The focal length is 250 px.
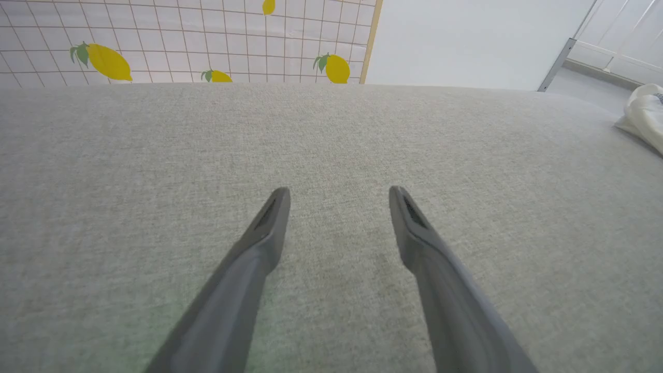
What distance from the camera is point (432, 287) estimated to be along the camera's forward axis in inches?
2.69

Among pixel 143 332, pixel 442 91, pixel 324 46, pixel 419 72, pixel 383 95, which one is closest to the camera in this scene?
pixel 143 332

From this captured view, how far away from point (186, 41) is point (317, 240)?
71.2 centimetres

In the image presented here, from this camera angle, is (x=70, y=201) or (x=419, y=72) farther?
(x=419, y=72)

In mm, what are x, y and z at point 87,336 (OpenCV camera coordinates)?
(-81, 53, 78)

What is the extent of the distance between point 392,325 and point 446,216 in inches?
2.75

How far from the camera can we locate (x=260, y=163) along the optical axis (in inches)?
5.94

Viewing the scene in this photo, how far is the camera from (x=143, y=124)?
167 mm

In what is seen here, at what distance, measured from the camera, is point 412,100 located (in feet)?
0.858

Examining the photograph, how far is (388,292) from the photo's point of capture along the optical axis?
103mm

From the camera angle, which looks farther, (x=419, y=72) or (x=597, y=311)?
(x=419, y=72)

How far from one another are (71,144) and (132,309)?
0.402ft

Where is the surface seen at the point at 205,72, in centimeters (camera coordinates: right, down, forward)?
(-34.2, -28.5, 67.7)

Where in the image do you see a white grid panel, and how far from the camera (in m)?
(182, 36), 0.606 m

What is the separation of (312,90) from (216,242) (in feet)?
0.594

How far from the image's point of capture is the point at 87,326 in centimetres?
8.0

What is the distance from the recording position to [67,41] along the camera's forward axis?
53.9 centimetres

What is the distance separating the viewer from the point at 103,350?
7.6 centimetres
